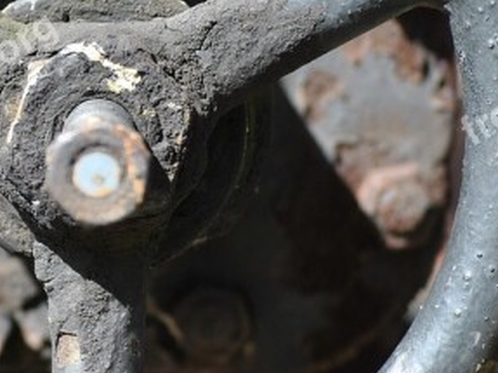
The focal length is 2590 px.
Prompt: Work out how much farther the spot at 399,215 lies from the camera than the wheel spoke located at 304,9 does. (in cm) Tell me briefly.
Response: 11.1 cm, approximately.

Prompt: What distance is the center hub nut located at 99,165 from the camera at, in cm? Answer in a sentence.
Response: I'd estimate 70.7 cm.

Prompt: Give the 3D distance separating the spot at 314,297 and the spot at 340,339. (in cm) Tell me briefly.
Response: Roughly 1.7 cm in a straight line.

